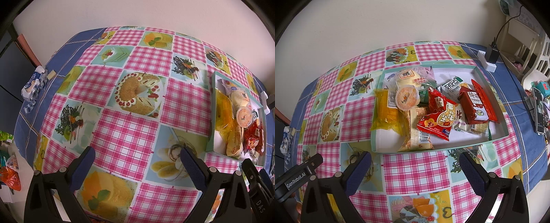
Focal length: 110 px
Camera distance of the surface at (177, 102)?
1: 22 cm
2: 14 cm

1

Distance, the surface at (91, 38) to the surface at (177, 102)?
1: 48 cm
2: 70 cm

1

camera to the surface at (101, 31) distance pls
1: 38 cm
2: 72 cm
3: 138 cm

1

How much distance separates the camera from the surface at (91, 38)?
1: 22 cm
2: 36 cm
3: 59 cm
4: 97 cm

2

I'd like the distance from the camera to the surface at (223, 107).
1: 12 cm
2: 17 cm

2

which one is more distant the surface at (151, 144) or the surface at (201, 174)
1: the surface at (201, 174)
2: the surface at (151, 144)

2

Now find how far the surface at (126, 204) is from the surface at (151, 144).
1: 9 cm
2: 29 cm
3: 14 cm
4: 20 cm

3

